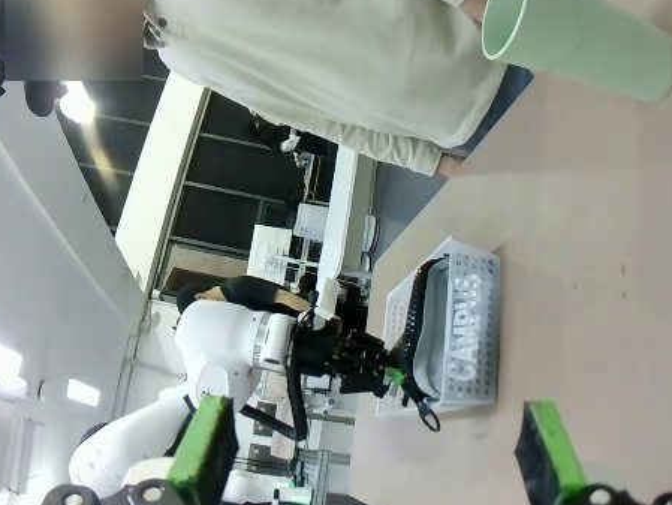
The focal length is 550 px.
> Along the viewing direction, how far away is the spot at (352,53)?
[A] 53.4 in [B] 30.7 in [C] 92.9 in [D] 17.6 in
[B] 30.7 in
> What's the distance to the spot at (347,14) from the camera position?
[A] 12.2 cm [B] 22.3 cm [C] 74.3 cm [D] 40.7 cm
[C] 74.3 cm
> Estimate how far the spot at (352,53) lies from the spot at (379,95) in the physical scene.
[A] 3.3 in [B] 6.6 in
[A] 3.3 in
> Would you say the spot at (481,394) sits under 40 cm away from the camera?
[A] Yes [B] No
[B] No
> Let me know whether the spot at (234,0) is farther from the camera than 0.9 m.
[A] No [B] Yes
[A] No
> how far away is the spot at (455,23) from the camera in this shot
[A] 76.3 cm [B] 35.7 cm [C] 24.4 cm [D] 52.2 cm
[A] 76.3 cm
